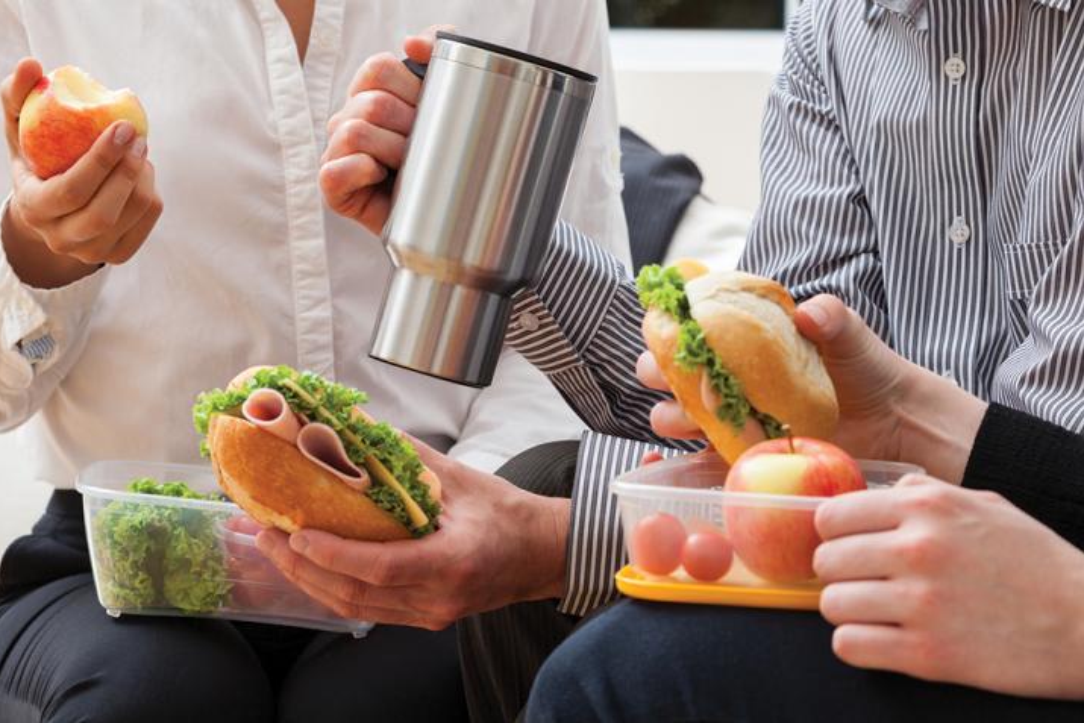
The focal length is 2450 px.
**Question:** How long is the stainless steel travel mug near (x=476, y=203) please? In m, please.
**Answer:** I'd say 0.18 meters.

**Question:** real length of the sandwich with ham near (x=316, y=458)? In m, please.
**Answer:** I'd say 0.14 meters.

**Question:** Does the stainless steel travel mug near (x=476, y=203) surpass 0.039 meters in width?
**Answer:** yep

**Question:** From the sandwich with ham near (x=316, y=458), how far is the stainless steel travel mug near (x=476, y=203)? In m, please.
**Answer:** My estimate is 0.16 meters.

**Question:** Tell me how far into the scene the stainless steel travel mug near (x=476, y=203) sits, measured from the camera. In m, please.
**Answer:** Maybe 1.33 meters.

